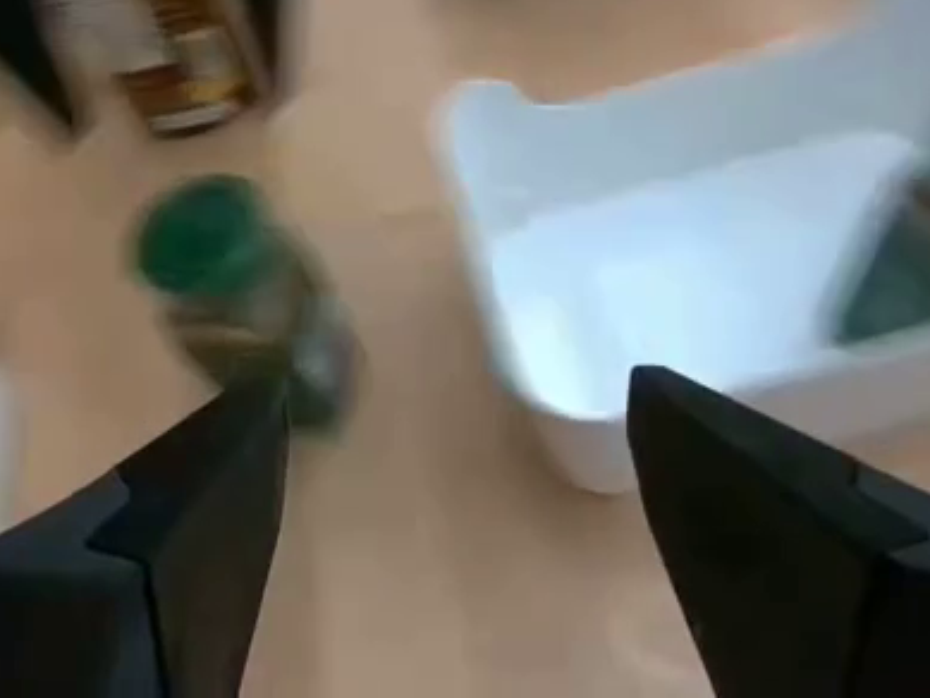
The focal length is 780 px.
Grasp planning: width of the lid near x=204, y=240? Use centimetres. 4.0 cm, roughly.
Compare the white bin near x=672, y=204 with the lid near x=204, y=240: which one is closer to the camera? Closer: the lid
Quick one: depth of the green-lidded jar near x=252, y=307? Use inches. Somewhere near 9.2 in.
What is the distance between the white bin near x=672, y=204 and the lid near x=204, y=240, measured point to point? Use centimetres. roughly 19.9 cm
